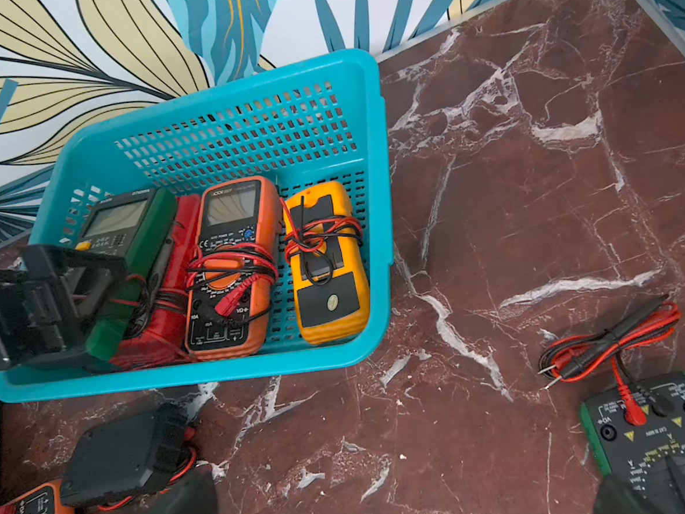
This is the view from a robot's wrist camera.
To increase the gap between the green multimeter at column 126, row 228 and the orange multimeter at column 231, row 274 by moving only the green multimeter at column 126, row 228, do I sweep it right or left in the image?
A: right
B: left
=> B
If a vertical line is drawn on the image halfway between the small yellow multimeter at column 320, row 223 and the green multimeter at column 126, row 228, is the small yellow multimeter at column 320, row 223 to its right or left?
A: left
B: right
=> B
